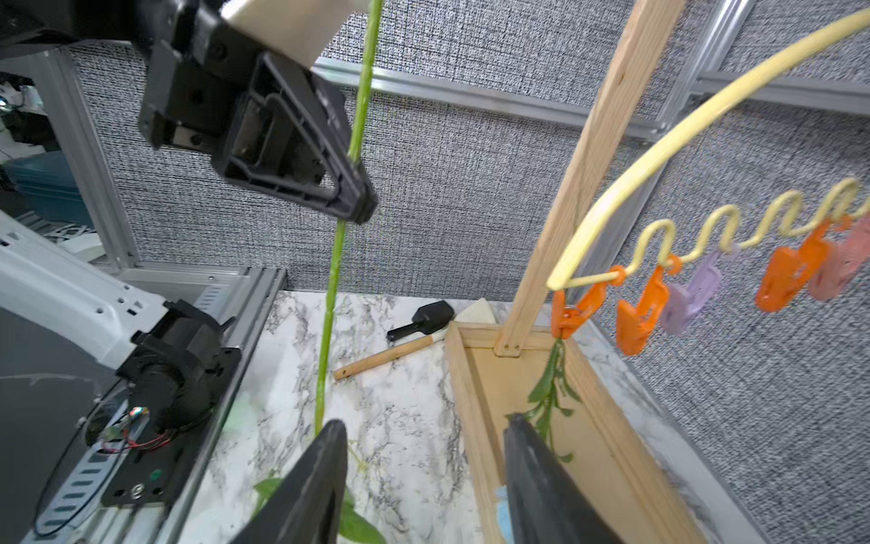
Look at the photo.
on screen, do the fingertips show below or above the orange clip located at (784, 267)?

Below

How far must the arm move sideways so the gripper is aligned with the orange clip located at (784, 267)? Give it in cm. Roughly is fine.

Right by 27 cm

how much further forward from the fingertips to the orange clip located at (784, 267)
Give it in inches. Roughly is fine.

About 6 in

